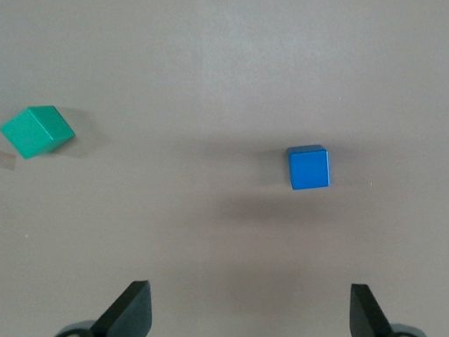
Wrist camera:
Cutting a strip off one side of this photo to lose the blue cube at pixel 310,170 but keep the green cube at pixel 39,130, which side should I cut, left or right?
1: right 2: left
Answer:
1
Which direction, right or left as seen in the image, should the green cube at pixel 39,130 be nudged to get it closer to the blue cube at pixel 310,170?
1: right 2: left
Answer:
1
